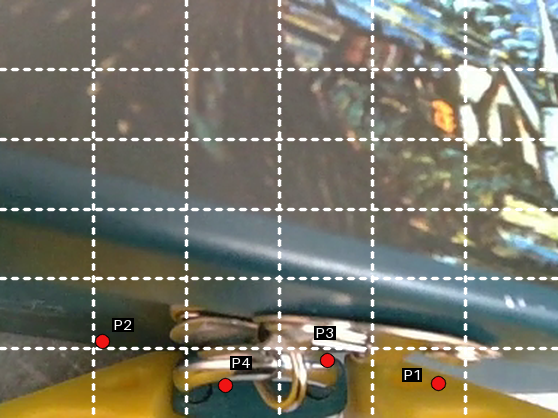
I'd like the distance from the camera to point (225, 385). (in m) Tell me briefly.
0.084 m, roughly.
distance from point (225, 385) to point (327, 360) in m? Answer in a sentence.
It comes to 0.015 m.
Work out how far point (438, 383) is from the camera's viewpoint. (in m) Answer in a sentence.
It's about 0.080 m away.
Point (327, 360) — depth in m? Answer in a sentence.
I'd estimate 0.080 m.
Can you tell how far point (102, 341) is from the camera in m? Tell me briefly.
Roughly 0.094 m.
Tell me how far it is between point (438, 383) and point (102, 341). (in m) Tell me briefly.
Around 0.052 m.
